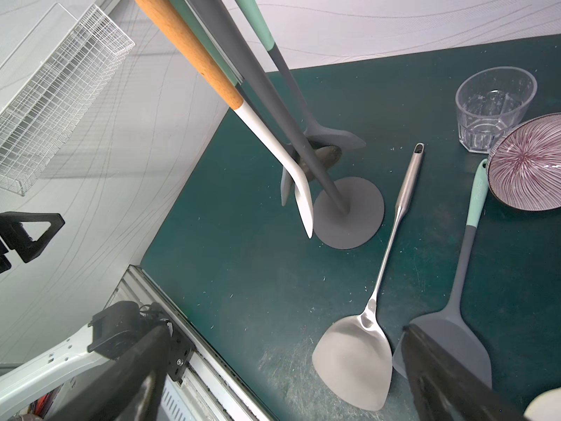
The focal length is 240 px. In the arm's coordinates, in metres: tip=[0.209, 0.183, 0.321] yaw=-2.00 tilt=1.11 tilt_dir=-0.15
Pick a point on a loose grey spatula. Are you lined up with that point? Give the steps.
Loose grey spatula: at (455, 328)
Going straight down, the gripper lands at: (393, 362)
Offset right in the image: about 0.083 m
Offset up in the image: about 0.033 m
Image right, in the arm's axes = (cos(yaw), sin(yaw)) = (cos(-2.00), sin(-2.00)) = (-0.416, -0.909)
Image up, in the arm's axes = (-sin(yaw), cos(yaw)) = (0.909, -0.416)
Move = offset right * image right + offset up * image up = 0.083 * (-0.416, -0.909) + 0.033 * (0.909, -0.416) = (-0.005, -0.089) m
Target = tip + move = (0.209, 0.183) + (-0.005, -0.089) = (0.204, 0.094) m
Distance to move = sqrt((-0.005)^2 + (-0.089)^2) = 0.089 m
Lined up (within 0.02 m)? 0.089 >= 0.02, so no
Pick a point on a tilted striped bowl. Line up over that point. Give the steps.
Tilted striped bowl: at (550, 164)
Going straight down, the gripper lands at: (393, 362)
Offset right in the image: about 0.232 m
Offset up in the image: about 0.190 m
Image right, in the arm's axes = (cos(yaw), sin(yaw)) = (cos(-2.00), sin(-2.00)) = (-0.416, -0.909)
Image up, in the arm's axes = (-sin(yaw), cos(yaw)) = (0.909, -0.416)
Move = offset right * image right + offset up * image up = 0.232 * (-0.416, -0.909) + 0.190 * (0.909, -0.416) = (0.076, -0.290) m
Target = tip + move = (0.209, 0.183) + (0.076, -0.290) = (0.285, -0.107) m
Distance to move = sqrt(0.076^2 + (-0.290)^2) = 0.300 m
Already lined up (within 0.02 m)? 0.300 >= 0.02, so no
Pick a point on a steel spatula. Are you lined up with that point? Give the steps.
Steel spatula: at (357, 360)
Going straight down, the gripper lands at: (393, 362)
Offset right in the image: about -0.046 m
Offset up in the image: about 0.002 m
Image right, in the arm's axes = (cos(yaw), sin(yaw)) = (cos(-2.00), sin(-2.00)) = (-0.416, -0.909)
Image up, in the arm's axes = (-sin(yaw), cos(yaw)) = (0.909, -0.416)
Move = offset right * image right + offset up * image up = -0.046 * (-0.416, -0.909) + 0.002 * (0.909, -0.416) = (0.021, 0.041) m
Target = tip + move = (0.209, 0.183) + (0.021, 0.041) = (0.230, 0.224) m
Distance to move = sqrt(0.021^2 + 0.041^2) = 0.046 m
Lined up (within 0.02 m)? 0.046 >= 0.02, so no
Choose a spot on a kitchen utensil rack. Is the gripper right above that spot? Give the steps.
Kitchen utensil rack: at (352, 214)
Going straight down, the gripper lands at: (393, 362)
Offset right in the image: about -0.020 m
Offset up in the image: about 0.220 m
Image right, in the arm's axes = (cos(yaw), sin(yaw)) = (cos(-2.00), sin(-2.00)) = (-0.416, -0.909)
Image up, in the arm's axes = (-sin(yaw), cos(yaw)) = (0.909, -0.416)
Move = offset right * image right + offset up * image up = -0.020 * (-0.416, -0.909) + 0.220 * (0.909, -0.416) = (0.208, -0.073) m
Target = tip + move = (0.209, 0.183) + (0.208, -0.073) = (0.417, 0.110) m
Distance to move = sqrt(0.208^2 + (-0.073)^2) = 0.220 m
Lined up (within 0.02 m)? 0.220 >= 0.02, so no
